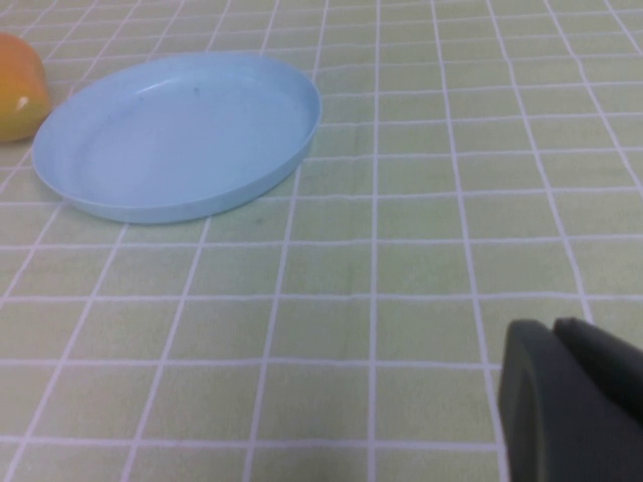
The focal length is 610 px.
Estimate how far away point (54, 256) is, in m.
0.354
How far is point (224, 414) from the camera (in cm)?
26.5
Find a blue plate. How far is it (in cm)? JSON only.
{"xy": [181, 131], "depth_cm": 44.4}
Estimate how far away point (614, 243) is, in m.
0.323
